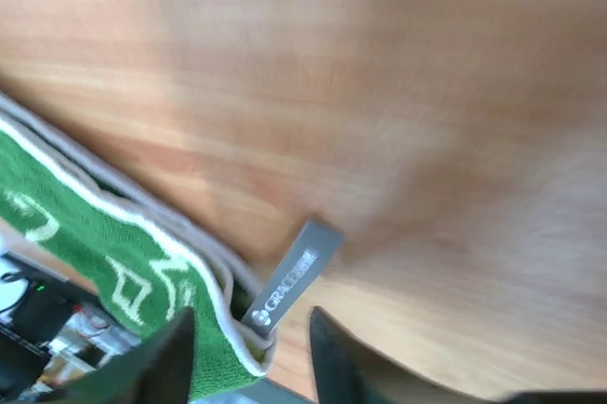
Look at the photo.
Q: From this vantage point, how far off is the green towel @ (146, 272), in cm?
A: 21.6 centimetres
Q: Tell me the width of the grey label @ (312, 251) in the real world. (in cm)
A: 1.2 centimetres
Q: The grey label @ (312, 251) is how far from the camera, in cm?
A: 13.4 centimetres
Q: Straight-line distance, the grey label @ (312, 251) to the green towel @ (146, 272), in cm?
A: 11.1 centimetres
